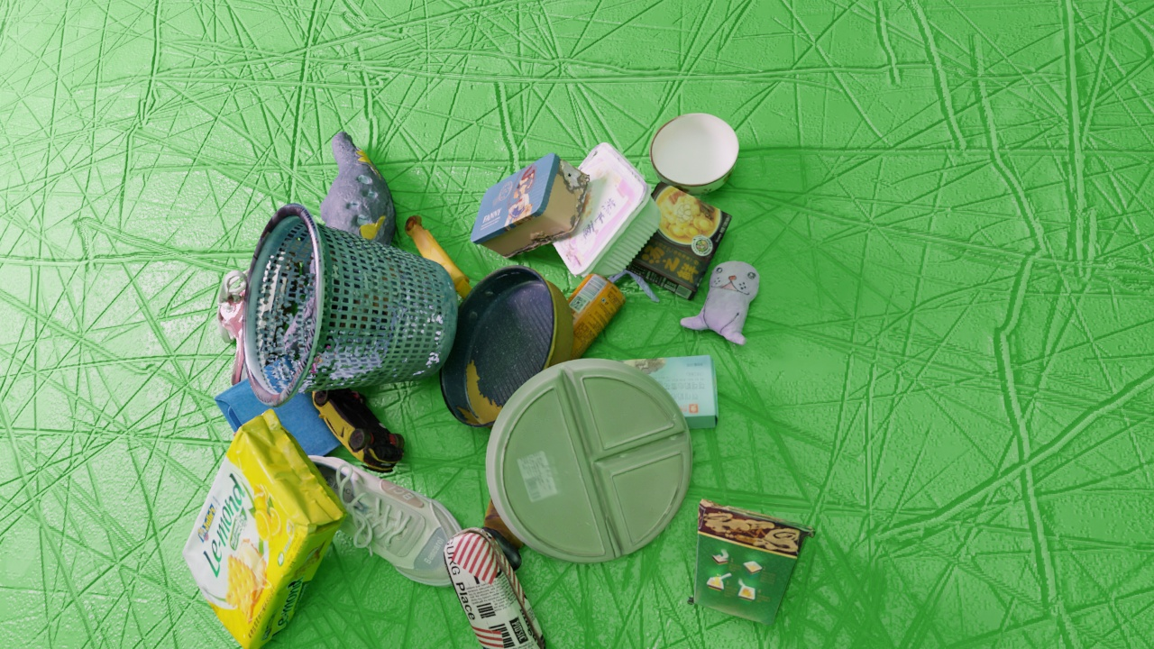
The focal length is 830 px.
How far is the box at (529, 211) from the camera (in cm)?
104.7
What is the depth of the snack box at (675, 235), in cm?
103.7
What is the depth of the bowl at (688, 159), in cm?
108.1
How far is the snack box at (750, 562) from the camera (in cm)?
85.2
